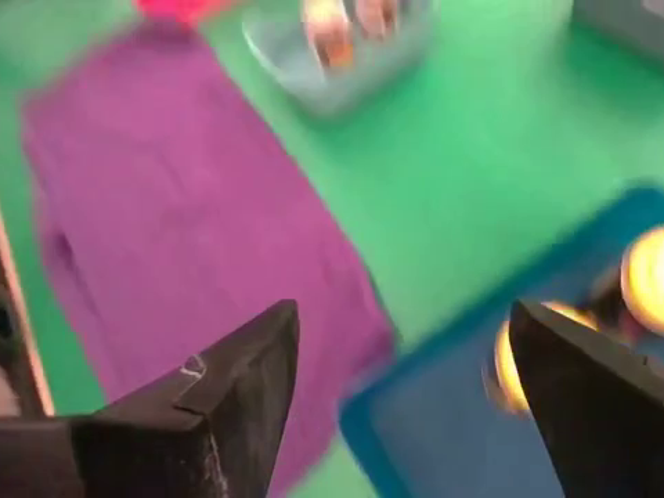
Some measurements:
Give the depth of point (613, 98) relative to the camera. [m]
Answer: About 0.348 meters
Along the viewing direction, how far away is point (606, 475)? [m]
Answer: About 0.072 meters
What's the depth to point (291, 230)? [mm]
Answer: About 368 millimeters
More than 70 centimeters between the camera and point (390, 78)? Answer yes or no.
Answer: No
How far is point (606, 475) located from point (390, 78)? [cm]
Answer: About 37.6 centimeters
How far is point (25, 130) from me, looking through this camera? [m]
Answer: About 0.455 meters
